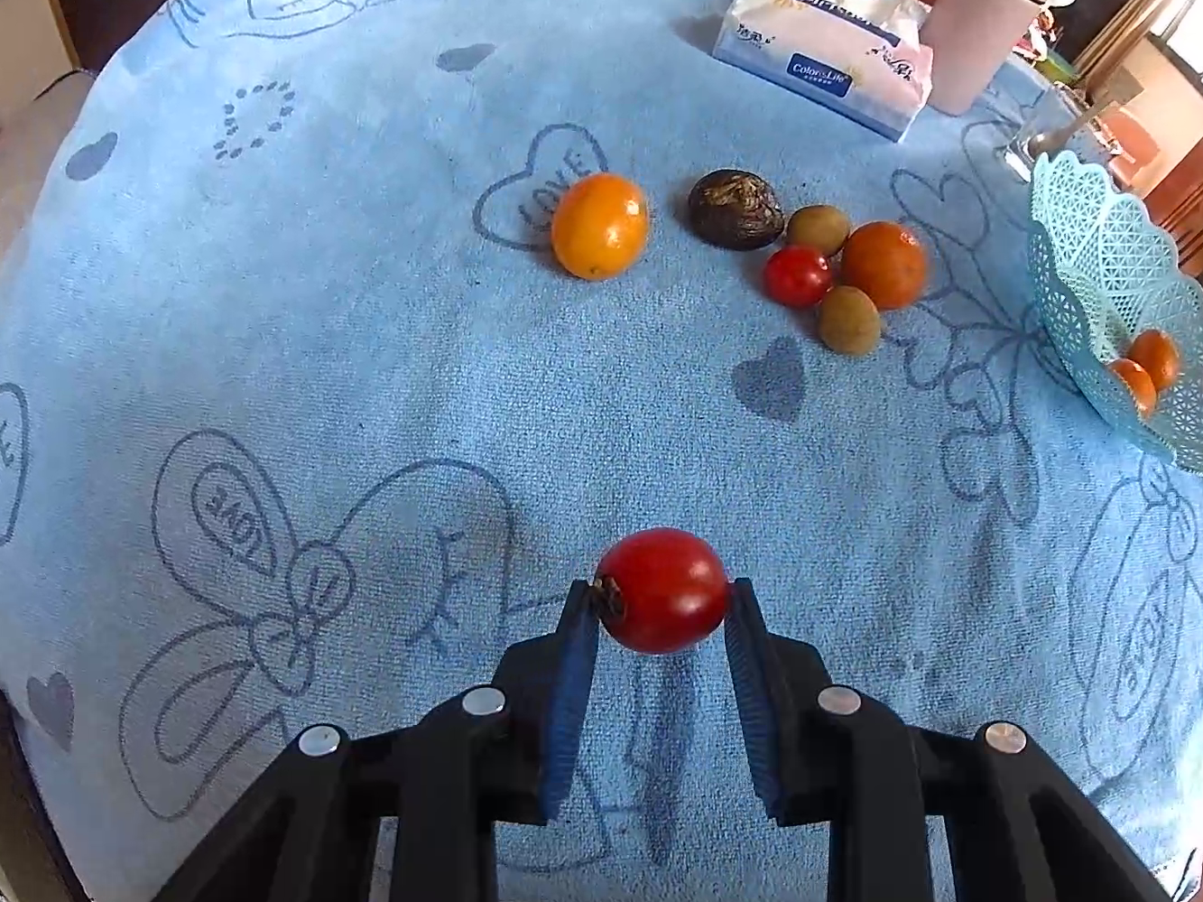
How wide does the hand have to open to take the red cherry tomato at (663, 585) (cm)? Approximately 2.7 centimeters.
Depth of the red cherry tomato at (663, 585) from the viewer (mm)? 114 millimeters, roughly.
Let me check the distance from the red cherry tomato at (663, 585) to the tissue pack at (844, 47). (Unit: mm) It's about 306 millimeters.
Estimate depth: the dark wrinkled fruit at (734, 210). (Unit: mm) It's roughly 211 millimeters from the lens.
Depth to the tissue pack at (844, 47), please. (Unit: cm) Looks like 24.0 centimeters.
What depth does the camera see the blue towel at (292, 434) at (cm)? The depth is 16.7 centimeters.
